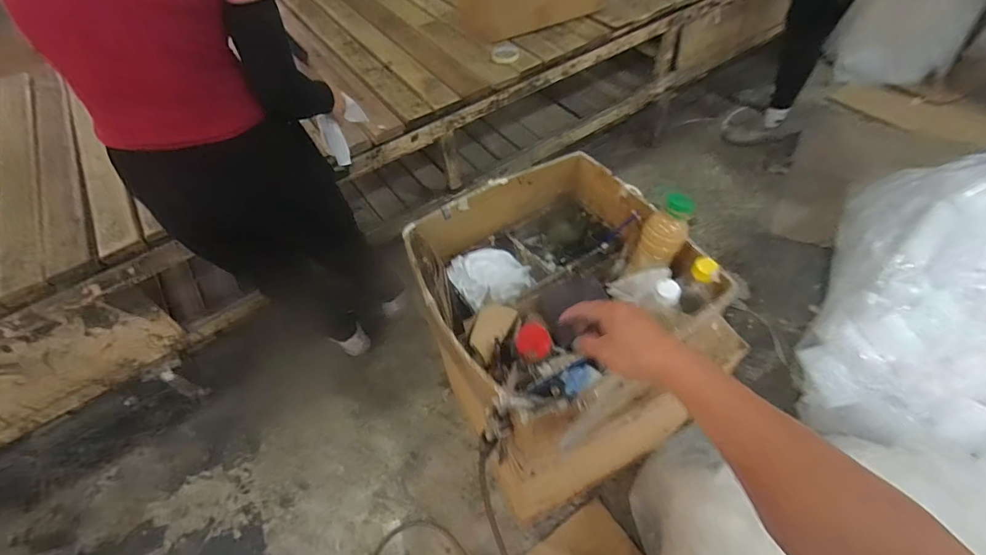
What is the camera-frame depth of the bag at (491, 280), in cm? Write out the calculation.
Edge pixels: (458, 292), (529, 266)
True size across the line of sight ≈ 12.9 cm
Size in pixels = √((529 - 458)² + (292 - 266)²) = 76 px
Focal length ≈ 450 px
Distance = focal length × true size / size in pixels = 450 × 12.9 / 76 = 76.4 cm
